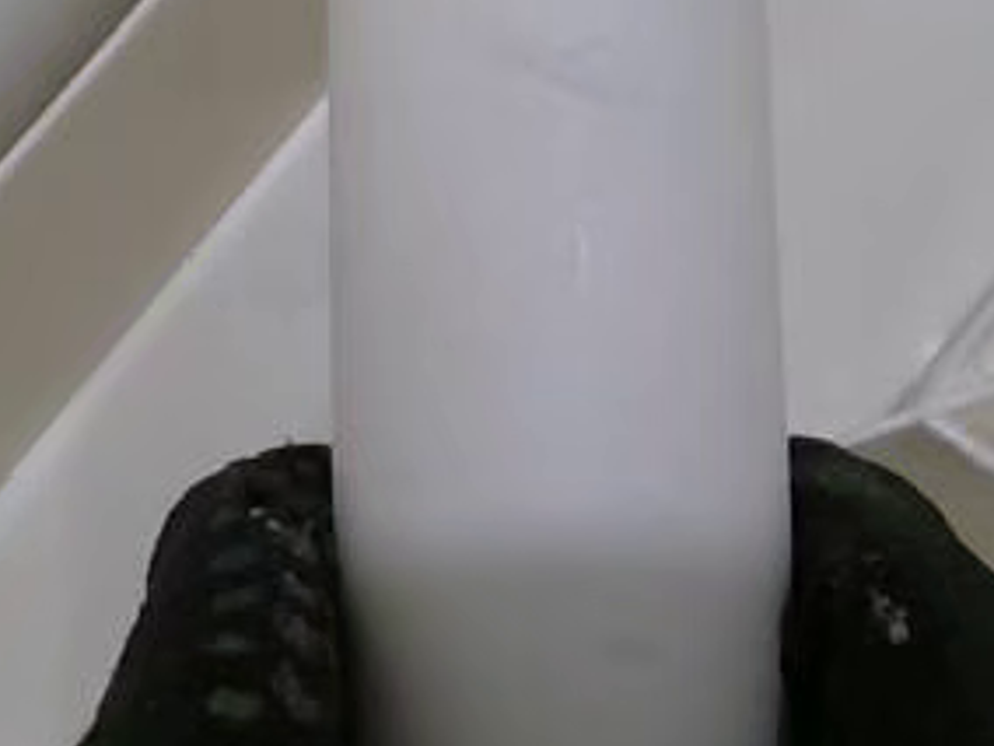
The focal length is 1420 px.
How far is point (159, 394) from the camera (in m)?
0.138
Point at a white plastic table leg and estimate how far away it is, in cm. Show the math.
Location: (558, 246)
Edges: (341, 425), (782, 409)
Apparent size = sqrt((782 - 341)**2 + (425 - 409)**2) = 441 px
Real size ~ 2.6 cm
Distance = focal length * real size / apparent size = 1420 * 2.6 / 441 = 8.4 cm
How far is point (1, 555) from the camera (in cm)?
13.7
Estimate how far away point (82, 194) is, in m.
0.129
